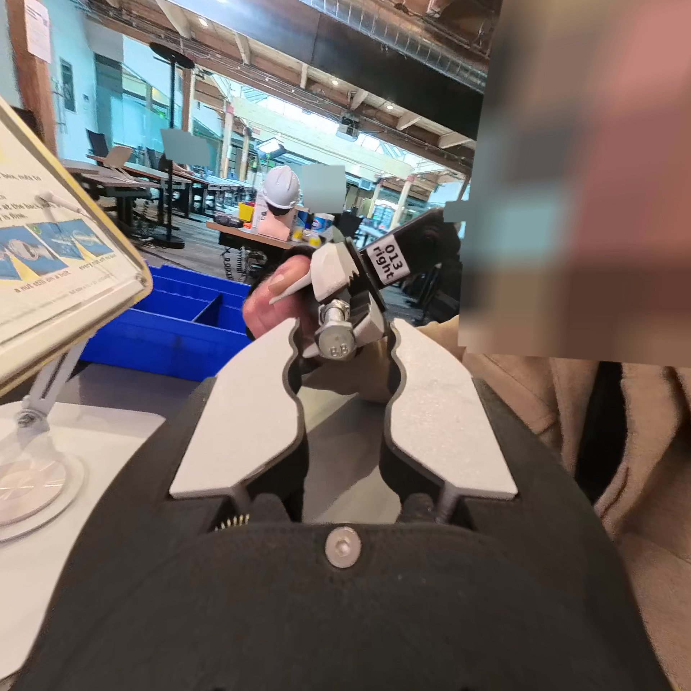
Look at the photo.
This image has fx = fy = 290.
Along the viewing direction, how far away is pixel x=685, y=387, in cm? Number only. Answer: 21.4
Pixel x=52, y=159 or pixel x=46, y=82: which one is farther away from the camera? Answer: pixel x=46, y=82
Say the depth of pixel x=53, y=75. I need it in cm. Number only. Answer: 438.0
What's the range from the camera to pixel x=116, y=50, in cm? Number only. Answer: 491.0
